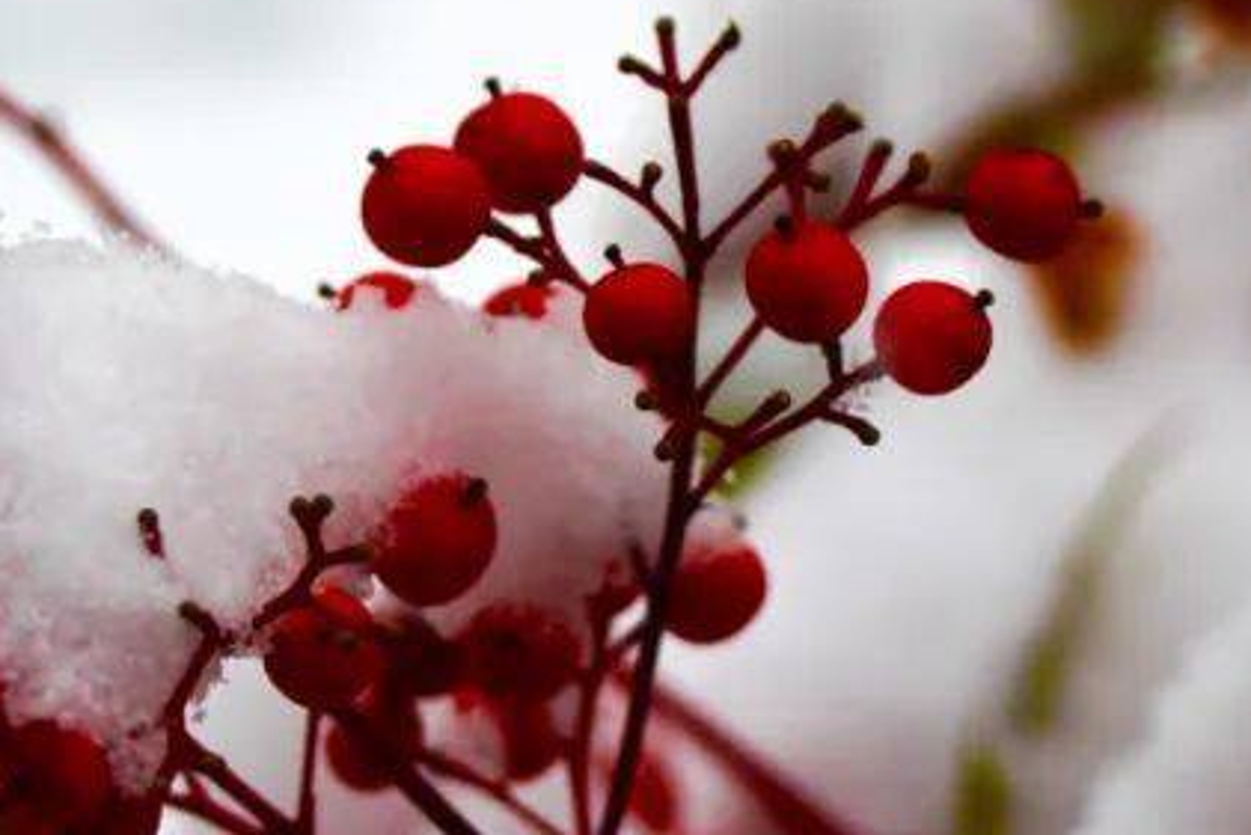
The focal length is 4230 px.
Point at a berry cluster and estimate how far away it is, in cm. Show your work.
Position in the image: (774, 257)
Endpoints: (364, 212), (1062, 251)
Apparent span = sqrt((1062 - 364)**2 + (251 - 212)**2) = 699 px
True span ~ 4.2 cm
Distance from the camera = focal length * true span / apparent span = 4230 * 4.2 / 699 = 25.4 cm
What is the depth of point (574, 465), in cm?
26.5
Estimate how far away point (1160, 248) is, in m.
0.43
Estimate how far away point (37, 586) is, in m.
0.24
